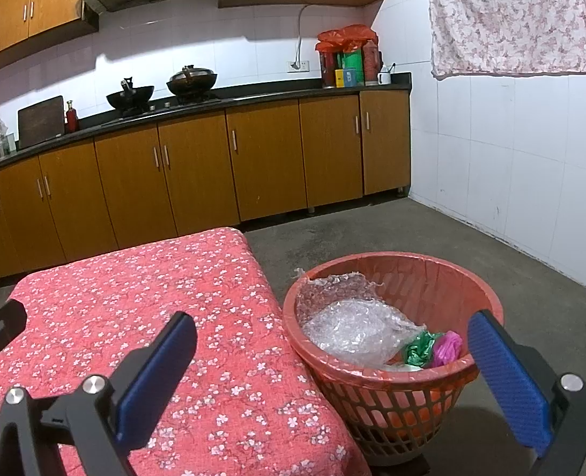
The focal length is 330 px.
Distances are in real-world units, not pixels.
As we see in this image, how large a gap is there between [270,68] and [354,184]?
101.9 centimetres

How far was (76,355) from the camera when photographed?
33.7cm

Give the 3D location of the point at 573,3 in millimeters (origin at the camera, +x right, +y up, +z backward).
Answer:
(1011, 881, -633)

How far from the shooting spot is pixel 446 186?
174.6cm

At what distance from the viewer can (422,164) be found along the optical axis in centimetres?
190.8

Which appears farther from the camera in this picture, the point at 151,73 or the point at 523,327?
the point at 151,73

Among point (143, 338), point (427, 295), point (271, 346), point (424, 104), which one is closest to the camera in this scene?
point (271, 346)

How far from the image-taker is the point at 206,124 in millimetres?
1622

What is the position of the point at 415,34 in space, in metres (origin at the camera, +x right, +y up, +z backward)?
(0.709, 1.233, -1.612)

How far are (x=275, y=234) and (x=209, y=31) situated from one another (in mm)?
1450

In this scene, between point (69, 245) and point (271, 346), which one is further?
point (69, 245)

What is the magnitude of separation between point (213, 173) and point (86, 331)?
1434 millimetres

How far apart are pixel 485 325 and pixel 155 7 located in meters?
2.47

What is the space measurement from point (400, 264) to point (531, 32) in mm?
1260

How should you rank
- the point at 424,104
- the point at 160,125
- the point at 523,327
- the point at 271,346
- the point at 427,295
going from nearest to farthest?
the point at 271,346 < the point at 427,295 < the point at 523,327 < the point at 160,125 < the point at 424,104

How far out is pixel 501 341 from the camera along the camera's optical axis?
0.264 feet

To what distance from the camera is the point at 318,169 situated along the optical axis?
6.200 feet

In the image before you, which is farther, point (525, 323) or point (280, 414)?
point (525, 323)

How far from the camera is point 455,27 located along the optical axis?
4.217 ft

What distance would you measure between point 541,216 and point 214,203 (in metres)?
1.66

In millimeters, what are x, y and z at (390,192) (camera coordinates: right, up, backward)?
(667, 311, -2178)

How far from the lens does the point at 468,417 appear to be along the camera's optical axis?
642 mm

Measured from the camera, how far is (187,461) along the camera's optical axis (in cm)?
21.5
